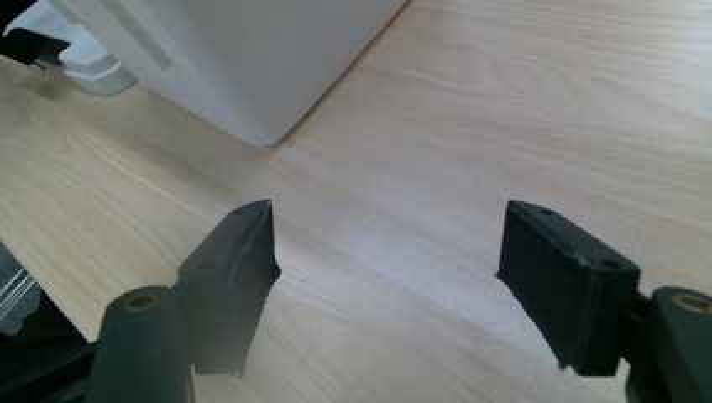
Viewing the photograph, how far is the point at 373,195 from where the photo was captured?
0.632 ft

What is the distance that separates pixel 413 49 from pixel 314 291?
0.167 m

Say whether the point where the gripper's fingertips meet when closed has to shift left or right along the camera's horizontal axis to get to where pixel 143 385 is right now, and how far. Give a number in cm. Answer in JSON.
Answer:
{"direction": "left", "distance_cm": 3.7}

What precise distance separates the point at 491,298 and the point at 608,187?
78 millimetres

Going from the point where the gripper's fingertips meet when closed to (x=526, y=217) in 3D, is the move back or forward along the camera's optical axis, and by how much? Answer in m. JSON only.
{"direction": "back", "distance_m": 0.022}

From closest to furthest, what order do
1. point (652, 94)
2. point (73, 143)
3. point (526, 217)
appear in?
point (526, 217), point (652, 94), point (73, 143)

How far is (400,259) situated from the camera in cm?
17.2

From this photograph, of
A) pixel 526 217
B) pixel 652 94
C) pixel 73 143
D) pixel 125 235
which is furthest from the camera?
pixel 73 143

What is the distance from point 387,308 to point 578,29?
200 millimetres

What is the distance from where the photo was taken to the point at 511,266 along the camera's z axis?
0.098 metres

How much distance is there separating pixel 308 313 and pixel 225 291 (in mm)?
107

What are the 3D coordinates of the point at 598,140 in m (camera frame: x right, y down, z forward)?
(0.121, -0.030, 0.181)

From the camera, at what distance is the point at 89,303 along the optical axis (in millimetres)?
197

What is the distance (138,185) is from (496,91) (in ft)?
0.750

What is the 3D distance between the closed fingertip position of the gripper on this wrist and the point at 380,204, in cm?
7.7

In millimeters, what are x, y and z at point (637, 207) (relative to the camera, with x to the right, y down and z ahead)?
(126, 3, 161)

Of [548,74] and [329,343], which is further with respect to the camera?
[548,74]

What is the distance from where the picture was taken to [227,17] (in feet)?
0.512

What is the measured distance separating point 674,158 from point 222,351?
0.205m

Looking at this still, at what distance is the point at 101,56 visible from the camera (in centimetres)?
27.8

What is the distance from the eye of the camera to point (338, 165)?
207mm

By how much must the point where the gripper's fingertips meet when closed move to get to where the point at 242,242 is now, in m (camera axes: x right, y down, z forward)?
(-0.033, 0.003, -0.033)

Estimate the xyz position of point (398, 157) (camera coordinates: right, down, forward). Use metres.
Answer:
(0.024, -0.024, 0.201)

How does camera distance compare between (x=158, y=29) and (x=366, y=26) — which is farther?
(x=366, y=26)

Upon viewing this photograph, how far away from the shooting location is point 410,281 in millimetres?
166

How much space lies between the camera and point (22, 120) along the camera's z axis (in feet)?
1.003

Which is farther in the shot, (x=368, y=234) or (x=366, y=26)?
(x=366, y=26)
